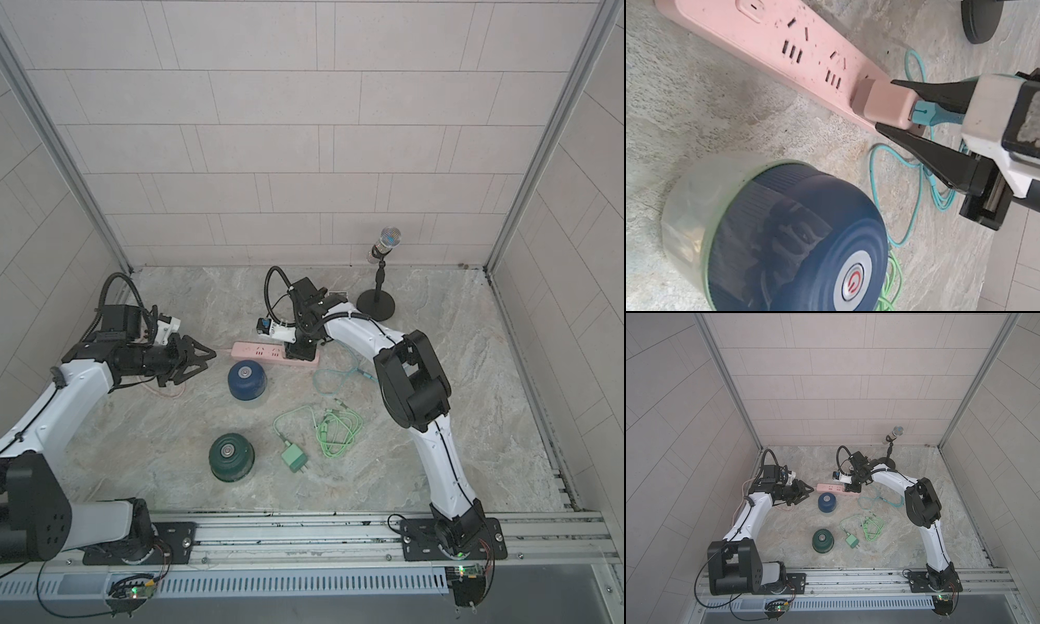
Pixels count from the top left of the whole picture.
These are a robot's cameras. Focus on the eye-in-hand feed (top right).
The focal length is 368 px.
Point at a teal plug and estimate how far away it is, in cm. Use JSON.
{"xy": [931, 114], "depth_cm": 27.5}
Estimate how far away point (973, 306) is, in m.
0.764
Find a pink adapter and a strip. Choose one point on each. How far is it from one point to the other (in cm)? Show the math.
Pink adapter: pixel (879, 101), depth ~ 27.8 cm
Strip: pixel (754, 11), depth ~ 20.0 cm
Difference across the image ~ 8.0 cm
Depth difference = 27.8 - 20.0 = 7.8 cm
Distance = sqrt(difference across the image**2 + depth difference**2) = sqrt(8.0**2 + 7.8**2) = 11.2 cm
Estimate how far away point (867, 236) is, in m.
0.173
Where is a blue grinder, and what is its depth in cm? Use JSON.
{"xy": [795, 259], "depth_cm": 14.8}
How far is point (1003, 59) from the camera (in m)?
0.611
